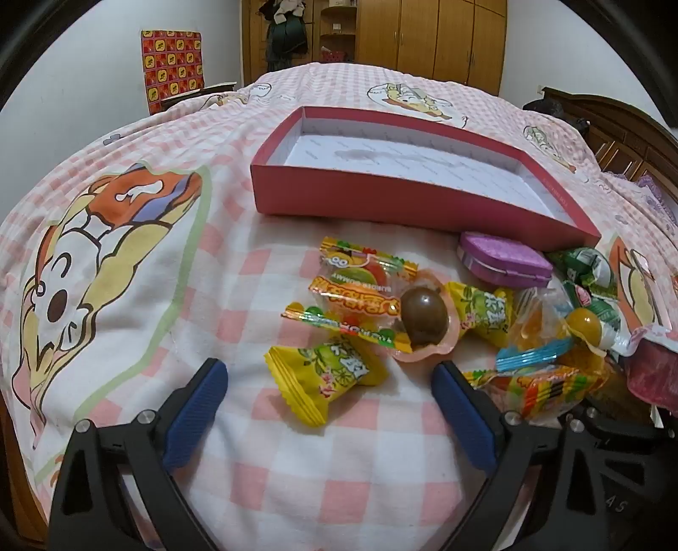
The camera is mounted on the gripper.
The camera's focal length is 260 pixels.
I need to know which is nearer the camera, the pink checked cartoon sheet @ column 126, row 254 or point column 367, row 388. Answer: Point column 367, row 388
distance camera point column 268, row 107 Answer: ~41.4 cm
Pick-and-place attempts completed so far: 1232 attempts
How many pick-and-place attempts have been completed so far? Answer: So far, 1232 attempts have been completed.
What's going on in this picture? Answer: A gripper's two blue-padded fingers reach toward colourful wrapped sweets on a pink checked bed sheet, with an open pink box and a small purple case nearby.
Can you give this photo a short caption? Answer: Wrapped sweets on a cartoon bedspread
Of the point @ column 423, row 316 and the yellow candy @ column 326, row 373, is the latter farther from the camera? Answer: No
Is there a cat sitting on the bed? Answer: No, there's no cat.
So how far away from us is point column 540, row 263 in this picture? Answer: ~10.7 cm
